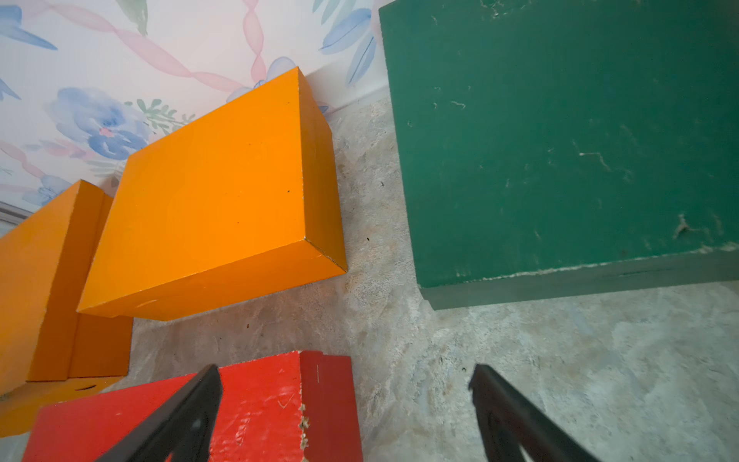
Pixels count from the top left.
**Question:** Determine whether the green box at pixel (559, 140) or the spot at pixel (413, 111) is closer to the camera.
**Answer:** The green box at pixel (559, 140)

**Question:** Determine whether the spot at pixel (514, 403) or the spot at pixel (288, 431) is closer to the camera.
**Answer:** The spot at pixel (514, 403)

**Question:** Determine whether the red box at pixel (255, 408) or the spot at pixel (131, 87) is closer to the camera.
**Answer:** The red box at pixel (255, 408)

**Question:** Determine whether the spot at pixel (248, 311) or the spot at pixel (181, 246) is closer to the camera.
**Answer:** The spot at pixel (181, 246)

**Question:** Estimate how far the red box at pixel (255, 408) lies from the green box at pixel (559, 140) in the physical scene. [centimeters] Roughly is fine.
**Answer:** Approximately 30 centimetres

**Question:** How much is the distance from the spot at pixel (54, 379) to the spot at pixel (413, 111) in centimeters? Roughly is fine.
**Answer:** Approximately 55 centimetres

